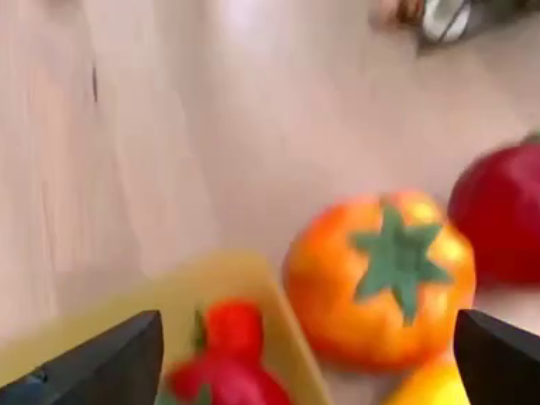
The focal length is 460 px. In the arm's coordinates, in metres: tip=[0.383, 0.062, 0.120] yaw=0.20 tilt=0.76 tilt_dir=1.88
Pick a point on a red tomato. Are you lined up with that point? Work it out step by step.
Red tomato: at (530, 205)
Where the gripper would land if lowered straight down: (312, 369)
Offset right in the image ~ 0.093 m
Offset up in the image ~ 0.068 m
Image right, in the arm's axes = (cos(yaw), sin(yaw)) = (cos(0.20), sin(0.20)) = (0.980, 0.199)
Image up, in the arm's axes = (-sin(yaw), cos(yaw)) = (-0.199, 0.980)
Move = offset right * image right + offset up * image up = 0.093 * (0.980, 0.199) + 0.068 * (-0.199, 0.980) = (0.078, 0.085) m
Goal = tip + move = (0.383, 0.062) + (0.078, 0.085) = (0.461, 0.147) m
Length of the move = sqrt(0.078**2 + 0.085**2) = 0.115 m
Lined up (within 0.02 m)? 0.115 >= 0.02, so no
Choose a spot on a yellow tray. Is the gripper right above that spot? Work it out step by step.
Yellow tray: at (233, 274)
Where the gripper would land if lowered straight down: (312, 369)
Offset right in the image ~ -0.032 m
Offset up in the image ~ 0.042 m
Image right, in the arm's axes = (cos(yaw), sin(yaw)) = (cos(0.20), sin(0.20)) = (0.980, 0.199)
Image up, in the arm's axes = (-sin(yaw), cos(yaw)) = (-0.199, 0.980)
Move = offset right * image right + offset up * image up = -0.032 * (0.980, 0.199) + 0.042 * (-0.199, 0.980) = (-0.040, 0.035) m
Goal = tip + move = (0.383, 0.062) + (-0.040, 0.035) = (0.343, 0.097) m
Length of the move = sqrt((-0.040)**2 + 0.035**2) = 0.053 m
Lined up (within 0.02 m)? 0.053 >= 0.02, so no
